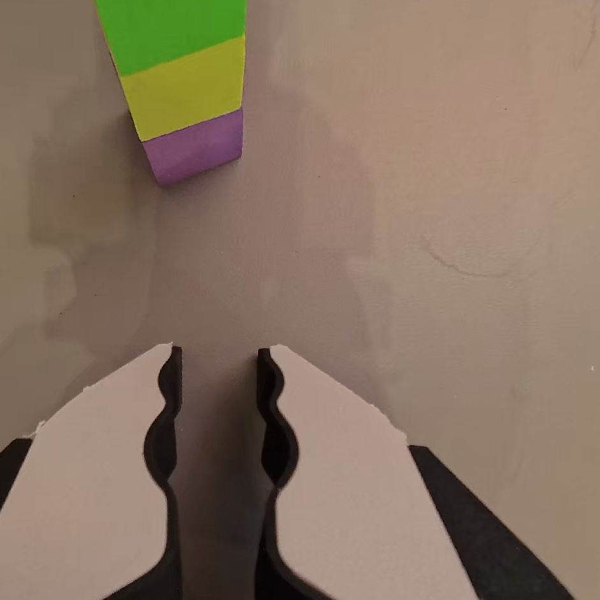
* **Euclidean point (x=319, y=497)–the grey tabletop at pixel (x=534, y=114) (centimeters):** 14
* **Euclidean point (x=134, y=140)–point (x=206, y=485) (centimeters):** 10
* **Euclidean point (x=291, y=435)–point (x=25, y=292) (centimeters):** 10
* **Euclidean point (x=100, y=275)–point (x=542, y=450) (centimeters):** 14
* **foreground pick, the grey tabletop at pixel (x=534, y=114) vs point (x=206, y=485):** point (x=206, y=485)
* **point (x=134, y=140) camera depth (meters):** 0.15
